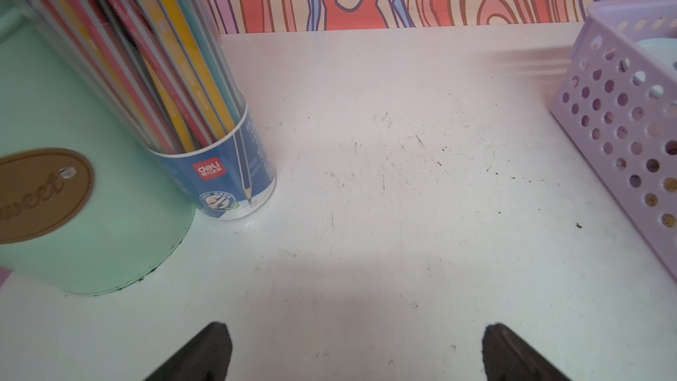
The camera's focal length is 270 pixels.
Along the viewing direction, how far away is the lilac basket at (653, 136)? [m] 0.167
In the wrist-mounted camera's frame, is an up or a down shift needed to point at the lilac basket at (653, 136)? up
How far must the arm move sideways so the gripper is aligned with the lilac basket at (653, 136)? [m] Use signs: + is right. 0.186
